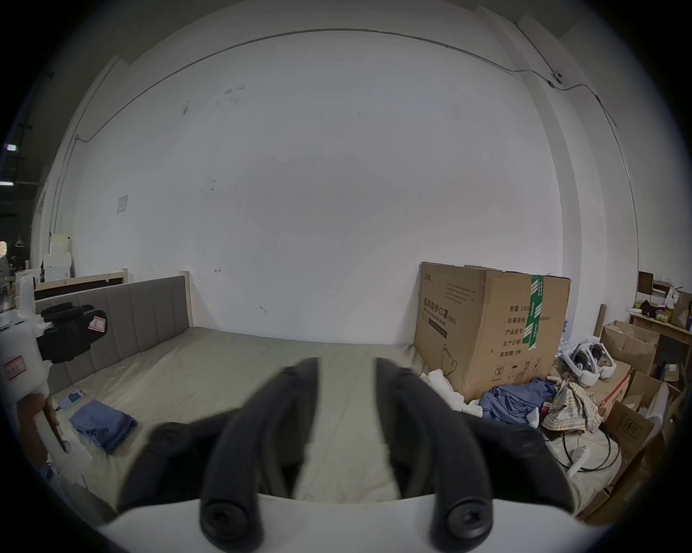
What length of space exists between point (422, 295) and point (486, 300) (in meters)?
0.566

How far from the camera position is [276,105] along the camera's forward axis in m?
1.043

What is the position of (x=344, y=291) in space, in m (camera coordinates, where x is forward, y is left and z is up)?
(1.164, 0.006, -0.078)

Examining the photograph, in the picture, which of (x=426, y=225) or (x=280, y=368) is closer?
(x=280, y=368)

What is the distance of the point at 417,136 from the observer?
1.059 meters

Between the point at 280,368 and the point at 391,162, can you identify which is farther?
the point at 391,162

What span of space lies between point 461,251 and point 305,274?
0.949 m

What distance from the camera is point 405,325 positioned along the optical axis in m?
1.182

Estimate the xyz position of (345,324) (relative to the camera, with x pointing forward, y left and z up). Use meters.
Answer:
(1.182, 0.001, -0.275)

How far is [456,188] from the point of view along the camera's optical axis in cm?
108.6

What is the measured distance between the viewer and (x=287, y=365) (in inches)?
33.74

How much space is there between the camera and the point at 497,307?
0.530 m

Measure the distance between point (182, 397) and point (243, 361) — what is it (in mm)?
360

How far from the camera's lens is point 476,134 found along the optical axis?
1.034 m

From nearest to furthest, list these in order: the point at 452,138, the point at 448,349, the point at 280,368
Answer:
1. the point at 448,349
2. the point at 280,368
3. the point at 452,138

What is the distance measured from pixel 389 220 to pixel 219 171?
116.4 cm

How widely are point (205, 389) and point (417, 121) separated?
1821mm

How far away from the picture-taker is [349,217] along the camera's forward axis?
1.121 m

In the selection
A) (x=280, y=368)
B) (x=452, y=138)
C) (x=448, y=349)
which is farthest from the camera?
(x=452, y=138)

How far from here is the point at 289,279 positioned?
1160mm

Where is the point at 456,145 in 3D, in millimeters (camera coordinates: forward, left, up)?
(1054, -741, 877)

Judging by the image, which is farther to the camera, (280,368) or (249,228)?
(249,228)

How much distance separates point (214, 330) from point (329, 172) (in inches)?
48.61
